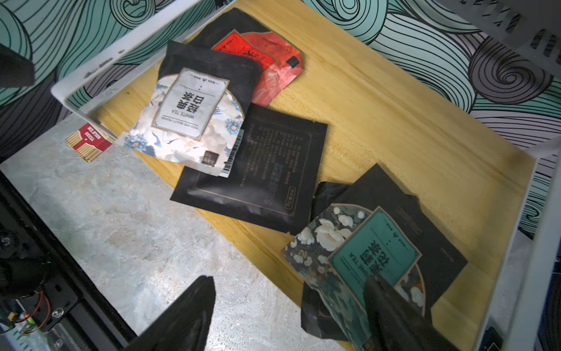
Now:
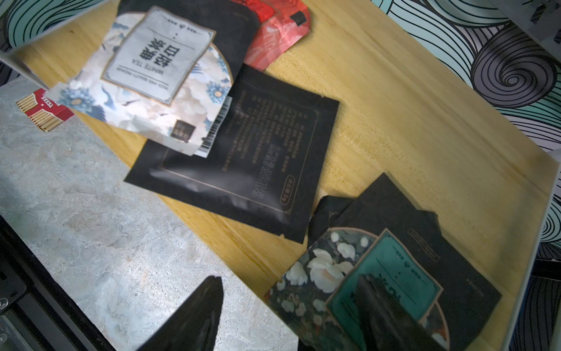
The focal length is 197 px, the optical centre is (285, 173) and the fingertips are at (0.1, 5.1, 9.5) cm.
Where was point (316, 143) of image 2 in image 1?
[310, 159]
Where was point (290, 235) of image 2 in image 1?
[294, 232]
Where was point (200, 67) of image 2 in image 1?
[219, 109]
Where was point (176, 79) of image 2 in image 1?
[203, 120]
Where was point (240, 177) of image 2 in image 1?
[254, 190]
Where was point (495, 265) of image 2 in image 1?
[473, 251]
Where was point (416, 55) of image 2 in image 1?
[396, 77]
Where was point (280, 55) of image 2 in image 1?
[280, 92]
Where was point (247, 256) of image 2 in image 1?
[262, 251]
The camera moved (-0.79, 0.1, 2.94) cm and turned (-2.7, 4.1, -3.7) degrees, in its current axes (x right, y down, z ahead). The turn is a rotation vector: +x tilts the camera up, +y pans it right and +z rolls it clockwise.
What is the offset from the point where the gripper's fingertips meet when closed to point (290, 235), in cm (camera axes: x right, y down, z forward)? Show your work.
In image 1: (294, 232)
Lens distortion: small
Corrected for the turn = (294, 232) rotated by (2.7, -4.1, 3.7) degrees = (276, 222)
Shift in x = 276 − 290 = -14 px
Pixels from centre = 276 − 285 = -9 px
Depth = (focal length × move right − pixels from centre × move ahead) ÷ shift = (197 × (-0.79) − (-9) × 2.94) ÷ (-14) = (-155.63 − (-26.46)) ÷ (-14) = -129.17 ÷ (-14) = 9.2 cm
Right of the camera ≈ 0.2 cm
Down from the camera ≈ 2.7 cm
From the fingertips = (right, down, depth) − fingertips = (0.2, 2.7, 9.2) − (0.1, 5.1, 9.5) = (0.1, -2.4, -0.3) cm
Would closing now pinch that exact spot? no
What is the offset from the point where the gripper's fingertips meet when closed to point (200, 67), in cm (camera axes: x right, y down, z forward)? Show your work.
In image 1: (219, 109)
Lens distortion: small
Corrected for the turn = (219, 109) rotated by (2.7, -4.1, 3.7) degrees = (206, 92)
Shift in y = 92 − 67 = 25 px
Pixels from centre = 92 − 173 = -81 px
Depth = (focal length × move down − pixels from centre × move ahead) ÷ shift = (197 × 0.1 − (-81) × 2.94) ÷ 25 = (19.7 − (-238.14)) ÷ 25 = 257.84 ÷ 25 = 10.3 cm
Right of the camera ≈ -4.5 cm
Down from the camera ≈ -5.2 cm
From the fingertips = (right, down, depth) − fingertips = (-4.5, -5.2, 10.3) − (0.1, 5.1, 9.5) = (-4.6, -10.3, 0.8) cm
Would closing now pinch that exact spot? no
